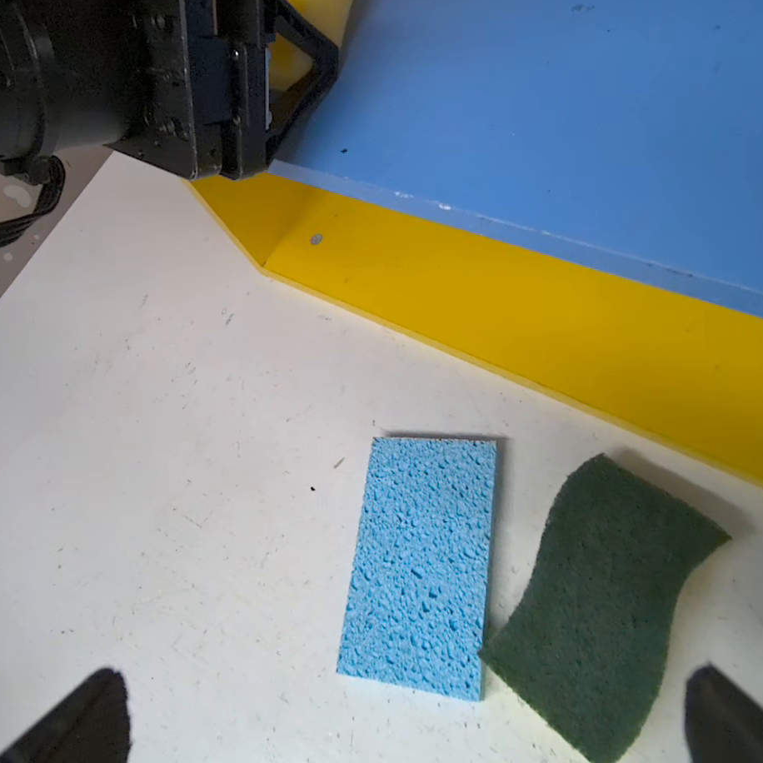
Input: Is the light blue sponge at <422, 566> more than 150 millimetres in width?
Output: No.
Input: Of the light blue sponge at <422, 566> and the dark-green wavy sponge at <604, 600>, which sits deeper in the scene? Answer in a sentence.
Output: The light blue sponge is the more distant one.
